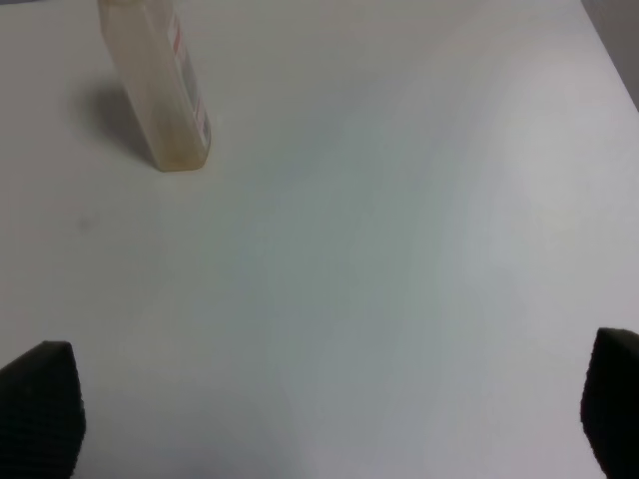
[request] Before grasping the bottle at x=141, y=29, should you move the gripper right?
[reply] nope
[request] Depth to the bottle, please. Answer in cm. Digits only.
[reply] 40
